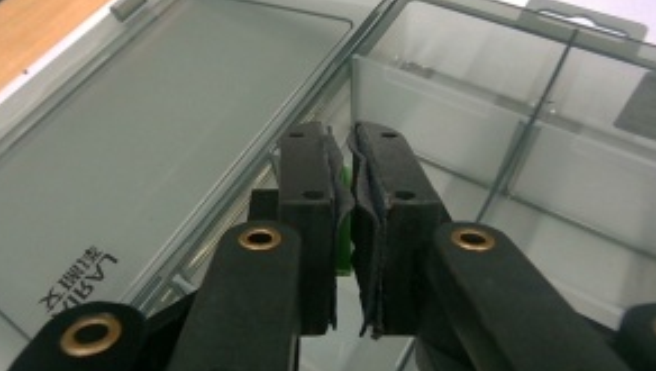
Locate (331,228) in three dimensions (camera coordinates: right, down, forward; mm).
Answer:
(0, 7, 85)

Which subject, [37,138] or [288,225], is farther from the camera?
[37,138]

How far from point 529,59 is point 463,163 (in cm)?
4.8

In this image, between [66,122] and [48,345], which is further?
[66,122]

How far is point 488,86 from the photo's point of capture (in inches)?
8.19

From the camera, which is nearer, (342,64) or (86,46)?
(342,64)

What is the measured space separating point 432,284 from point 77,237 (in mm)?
157

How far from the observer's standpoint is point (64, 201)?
0.196 meters

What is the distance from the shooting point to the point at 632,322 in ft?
0.211

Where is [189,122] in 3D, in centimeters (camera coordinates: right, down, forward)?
(-6.2, -2.8, 21.5)

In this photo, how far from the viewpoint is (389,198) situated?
0.082 m

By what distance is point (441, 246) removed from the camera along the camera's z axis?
2.97 inches

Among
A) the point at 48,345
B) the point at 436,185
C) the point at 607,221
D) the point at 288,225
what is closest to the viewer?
the point at 48,345

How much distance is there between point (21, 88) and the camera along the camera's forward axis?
23.4 centimetres

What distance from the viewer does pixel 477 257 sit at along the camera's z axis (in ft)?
0.240

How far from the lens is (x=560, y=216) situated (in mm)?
180

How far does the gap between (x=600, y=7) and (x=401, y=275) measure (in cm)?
22.2

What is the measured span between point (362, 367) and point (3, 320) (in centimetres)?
12.6

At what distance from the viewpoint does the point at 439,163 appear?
19.2cm

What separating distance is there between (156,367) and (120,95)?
0.193 meters

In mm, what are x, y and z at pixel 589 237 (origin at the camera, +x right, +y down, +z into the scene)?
(92, 18, 175)

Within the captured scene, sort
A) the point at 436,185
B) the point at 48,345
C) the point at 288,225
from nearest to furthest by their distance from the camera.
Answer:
the point at 48,345
the point at 288,225
the point at 436,185

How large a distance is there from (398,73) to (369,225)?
9.4cm
